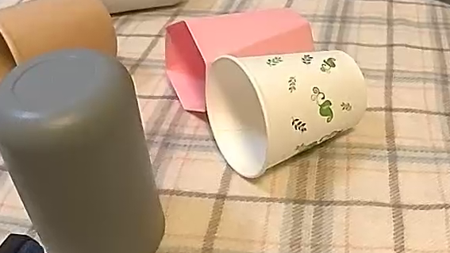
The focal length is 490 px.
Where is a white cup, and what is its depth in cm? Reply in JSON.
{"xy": [272, 105], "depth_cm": 25.6}
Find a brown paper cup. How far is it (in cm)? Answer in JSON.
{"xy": [7, 37], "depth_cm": 29.1}
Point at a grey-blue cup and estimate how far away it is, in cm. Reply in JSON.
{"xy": [64, 120], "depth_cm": 18.2}
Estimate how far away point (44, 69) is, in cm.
20.7
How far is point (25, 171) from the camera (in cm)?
18.9
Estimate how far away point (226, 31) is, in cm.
32.1
